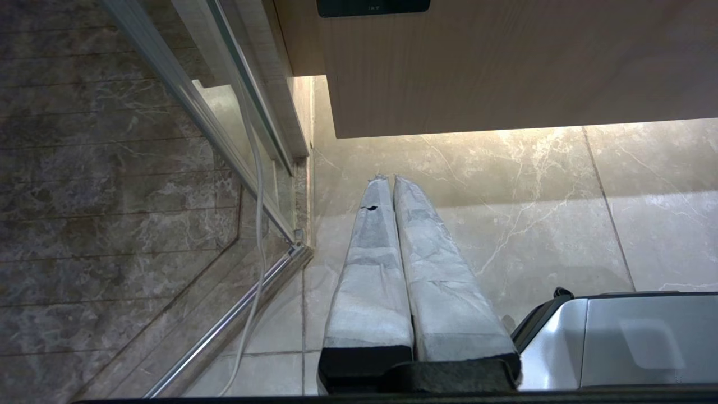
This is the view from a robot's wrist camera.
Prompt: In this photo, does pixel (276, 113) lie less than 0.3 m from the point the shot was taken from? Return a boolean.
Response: False

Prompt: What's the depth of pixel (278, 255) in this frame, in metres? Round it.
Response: ~0.61 m

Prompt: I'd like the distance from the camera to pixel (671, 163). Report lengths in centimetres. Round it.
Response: ~71 cm

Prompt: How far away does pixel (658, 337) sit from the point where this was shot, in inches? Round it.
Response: ~15 in

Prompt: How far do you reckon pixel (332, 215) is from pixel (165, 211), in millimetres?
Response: ~306 mm

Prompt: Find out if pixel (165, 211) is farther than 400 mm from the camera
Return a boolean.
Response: True

